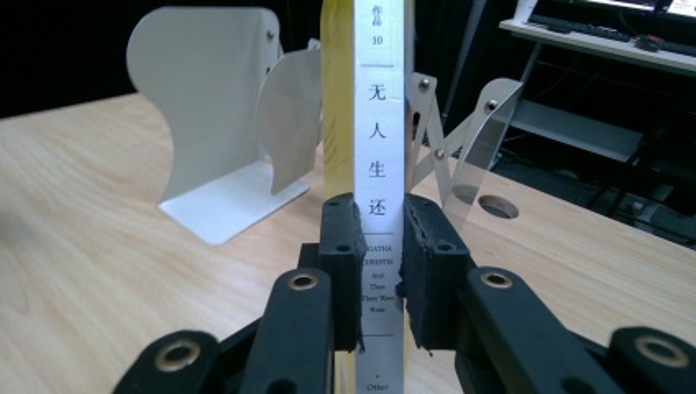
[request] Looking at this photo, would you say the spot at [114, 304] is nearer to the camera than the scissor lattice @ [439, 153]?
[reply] Yep.
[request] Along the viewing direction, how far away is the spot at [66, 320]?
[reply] 23.8 cm.
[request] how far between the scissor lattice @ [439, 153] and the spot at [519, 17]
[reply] 154.6 cm.
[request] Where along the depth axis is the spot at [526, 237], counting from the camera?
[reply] 39.2 cm.
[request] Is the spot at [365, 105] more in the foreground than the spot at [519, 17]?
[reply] Yep.
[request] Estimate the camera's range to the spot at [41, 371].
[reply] 21.0 cm.
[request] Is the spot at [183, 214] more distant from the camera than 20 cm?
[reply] Yep.
